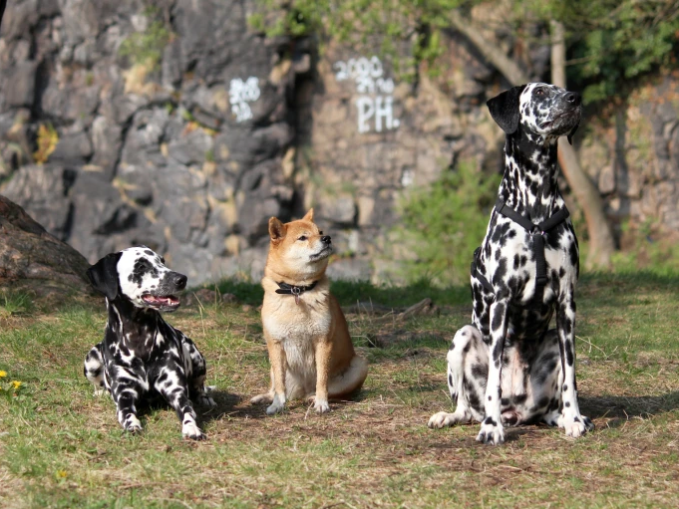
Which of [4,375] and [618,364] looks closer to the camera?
[4,375]

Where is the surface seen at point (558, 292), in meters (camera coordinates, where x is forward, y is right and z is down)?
(9.59, 1.17, 0.20)

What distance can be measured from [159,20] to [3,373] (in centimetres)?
2683

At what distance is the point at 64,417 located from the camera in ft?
34.3

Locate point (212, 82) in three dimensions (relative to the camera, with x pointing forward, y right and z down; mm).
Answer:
(36132, -2554, -3479)

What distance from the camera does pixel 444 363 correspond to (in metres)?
13.6

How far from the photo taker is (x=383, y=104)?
34.9m

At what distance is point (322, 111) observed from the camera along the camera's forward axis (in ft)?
119

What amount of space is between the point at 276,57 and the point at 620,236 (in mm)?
7650

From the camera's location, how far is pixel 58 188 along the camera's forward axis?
3877 cm

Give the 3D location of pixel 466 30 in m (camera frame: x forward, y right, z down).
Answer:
(32.62, 2.31, -4.09)

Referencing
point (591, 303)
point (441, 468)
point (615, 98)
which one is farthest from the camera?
point (615, 98)

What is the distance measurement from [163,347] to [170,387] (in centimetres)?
33

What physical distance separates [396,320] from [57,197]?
2285 cm

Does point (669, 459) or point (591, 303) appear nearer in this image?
point (669, 459)

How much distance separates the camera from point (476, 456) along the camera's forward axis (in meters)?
9.08

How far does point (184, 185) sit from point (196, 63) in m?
2.62

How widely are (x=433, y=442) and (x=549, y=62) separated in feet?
83.4

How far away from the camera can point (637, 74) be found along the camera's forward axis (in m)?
34.2

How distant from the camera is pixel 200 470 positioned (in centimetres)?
867

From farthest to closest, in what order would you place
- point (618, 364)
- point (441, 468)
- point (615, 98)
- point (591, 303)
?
point (615, 98) > point (591, 303) > point (618, 364) > point (441, 468)

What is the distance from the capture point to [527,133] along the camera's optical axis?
972 cm

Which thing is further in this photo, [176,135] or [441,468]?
[176,135]
